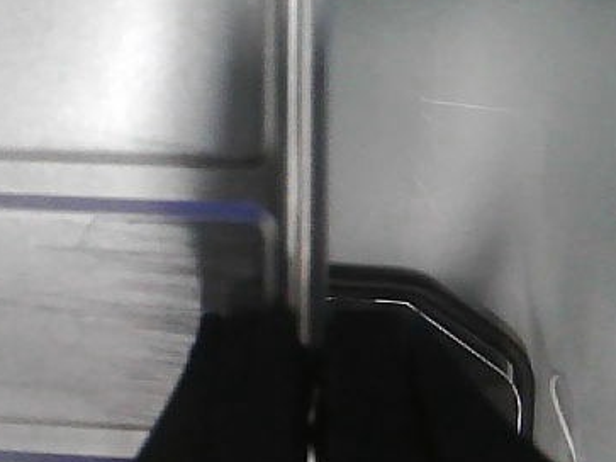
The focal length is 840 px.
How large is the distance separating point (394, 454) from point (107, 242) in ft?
0.187

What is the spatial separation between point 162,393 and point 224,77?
0.048 meters

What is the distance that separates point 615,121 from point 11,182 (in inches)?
35.27

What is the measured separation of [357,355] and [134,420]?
46mm

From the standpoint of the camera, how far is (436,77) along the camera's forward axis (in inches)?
36.20

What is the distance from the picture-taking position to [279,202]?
119 mm

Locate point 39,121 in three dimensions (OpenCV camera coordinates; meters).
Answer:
(-0.038, -0.016, 0.119)

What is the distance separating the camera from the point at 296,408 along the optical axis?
0.086m

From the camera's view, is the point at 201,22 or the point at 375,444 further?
the point at 201,22

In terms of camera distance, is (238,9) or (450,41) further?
(450,41)

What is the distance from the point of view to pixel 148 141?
0.118 m

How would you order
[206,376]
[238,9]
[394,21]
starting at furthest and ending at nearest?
[394,21], [238,9], [206,376]

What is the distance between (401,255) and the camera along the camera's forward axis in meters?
0.986

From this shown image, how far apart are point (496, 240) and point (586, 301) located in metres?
0.124

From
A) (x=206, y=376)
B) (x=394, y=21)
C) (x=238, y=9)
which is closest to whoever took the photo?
(x=206, y=376)

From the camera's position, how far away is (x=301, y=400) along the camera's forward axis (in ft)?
0.296

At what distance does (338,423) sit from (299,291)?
0.105 feet

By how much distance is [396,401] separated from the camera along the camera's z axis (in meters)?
0.089

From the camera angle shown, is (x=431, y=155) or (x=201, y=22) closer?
(x=201, y=22)

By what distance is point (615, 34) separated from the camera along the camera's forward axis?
0.902m

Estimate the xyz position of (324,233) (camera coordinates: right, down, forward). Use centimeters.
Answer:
(0.3, 0.0, 12.5)

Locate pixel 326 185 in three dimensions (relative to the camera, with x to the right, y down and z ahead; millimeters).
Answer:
(3, -7, 127)

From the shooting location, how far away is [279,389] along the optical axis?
0.283 ft
